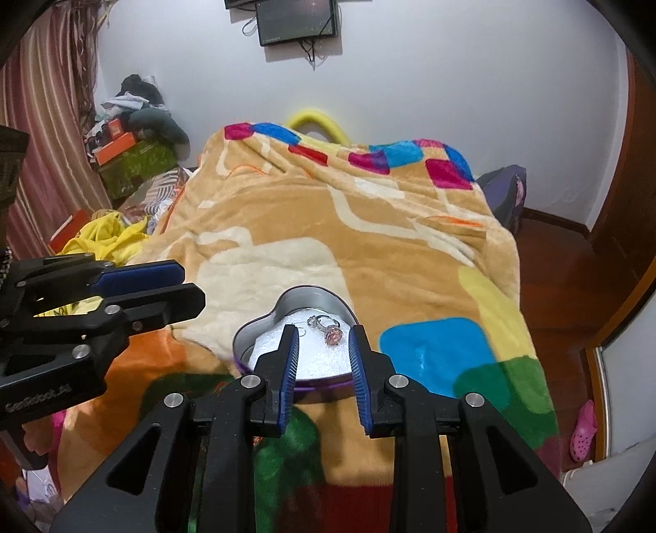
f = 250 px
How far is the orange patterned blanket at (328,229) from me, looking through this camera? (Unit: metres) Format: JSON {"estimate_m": 0.304}
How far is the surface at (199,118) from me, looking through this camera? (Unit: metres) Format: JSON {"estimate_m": 1.300}
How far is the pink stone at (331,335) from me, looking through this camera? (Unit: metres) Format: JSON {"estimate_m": 0.193}
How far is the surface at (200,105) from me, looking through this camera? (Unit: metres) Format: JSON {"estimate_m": 1.232}
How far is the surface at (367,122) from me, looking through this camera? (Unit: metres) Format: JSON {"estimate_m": 1.164}
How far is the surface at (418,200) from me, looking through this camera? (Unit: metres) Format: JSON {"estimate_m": 0.506}
